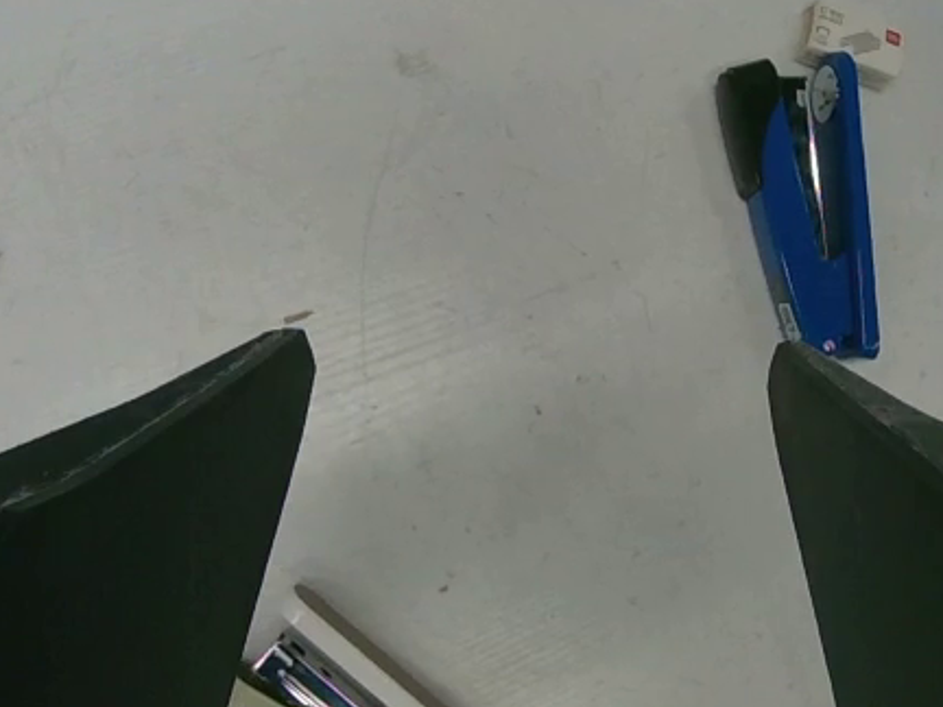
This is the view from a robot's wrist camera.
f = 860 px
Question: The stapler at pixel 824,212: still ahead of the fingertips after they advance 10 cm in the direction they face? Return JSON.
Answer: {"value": true}

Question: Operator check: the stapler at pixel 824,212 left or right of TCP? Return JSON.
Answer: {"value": "right"}

